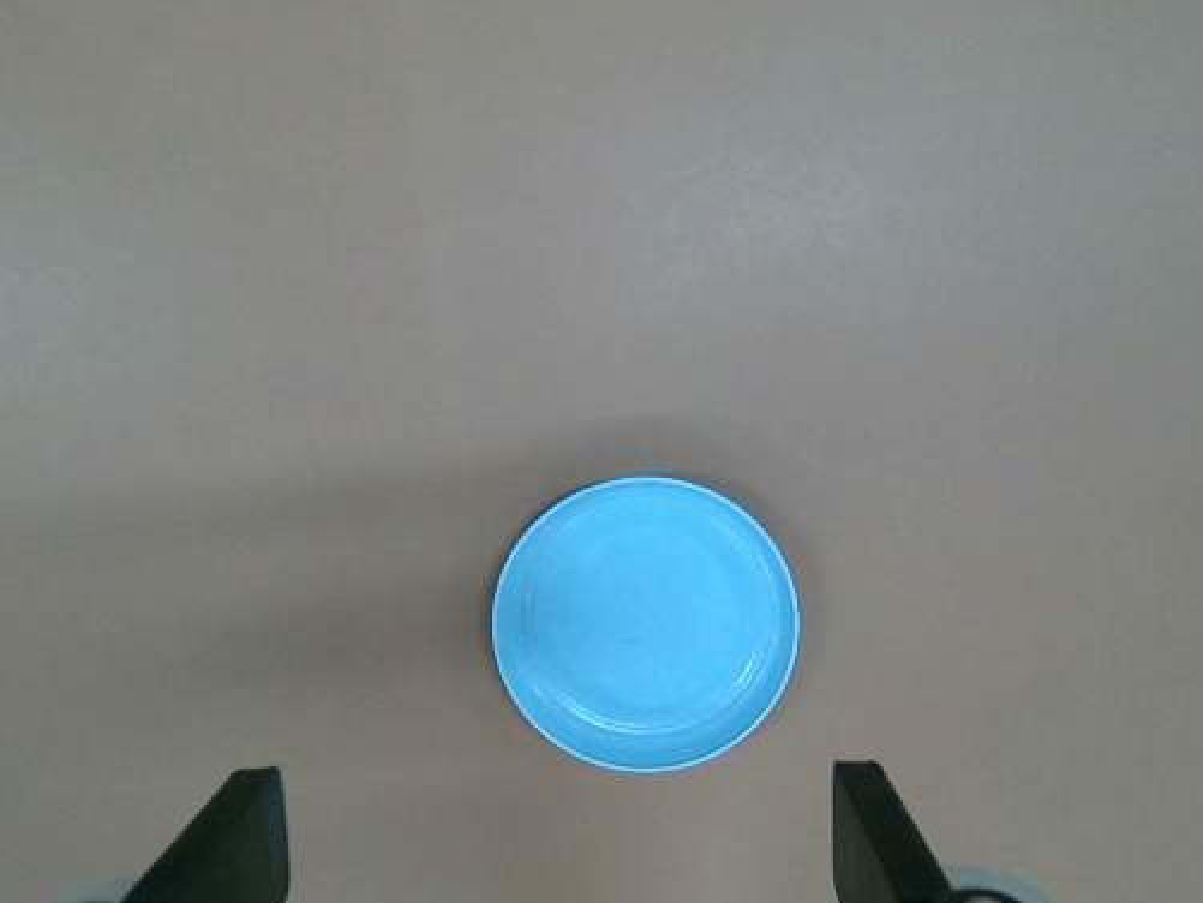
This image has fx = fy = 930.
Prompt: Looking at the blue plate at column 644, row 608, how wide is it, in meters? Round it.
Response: roughly 0.19 m

